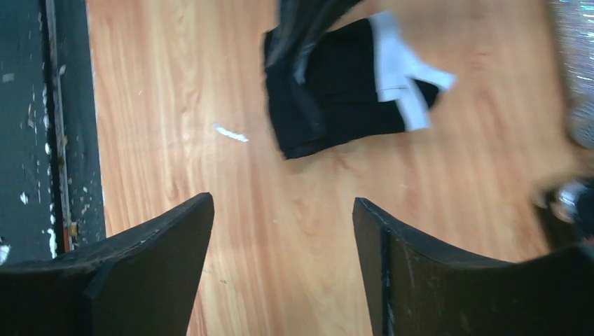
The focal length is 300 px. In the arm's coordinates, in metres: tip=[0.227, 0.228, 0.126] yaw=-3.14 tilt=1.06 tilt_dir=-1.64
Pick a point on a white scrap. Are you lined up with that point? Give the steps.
White scrap: pixel (238, 136)
Where the gripper would land if lowered straight down: (271, 210)
Offset right in the image ≈ -0.029 m
Offset up in the image ≈ 0.063 m
Image right, in the arm's axes = (cos(yaw), sin(yaw)) = (cos(-3.14), sin(-3.14)) = (-1.000, -0.002)
Image up, in the arm's axes = (-sin(yaw), cos(yaw)) = (0.002, -1.000)
Move = offset right × image right + offset up × image up = -0.029 × (-1.000, -0.002) + 0.063 × (0.002, -1.000) = (0.029, -0.063) m
New position = tip + move = (0.227, 0.228) + (0.029, -0.063) = (0.256, 0.165) m
Distance to move = √(0.029² + (-0.063)²) = 0.069 m
Lined up (within 0.02 m)? 0.069 ≥ 0.02, so no
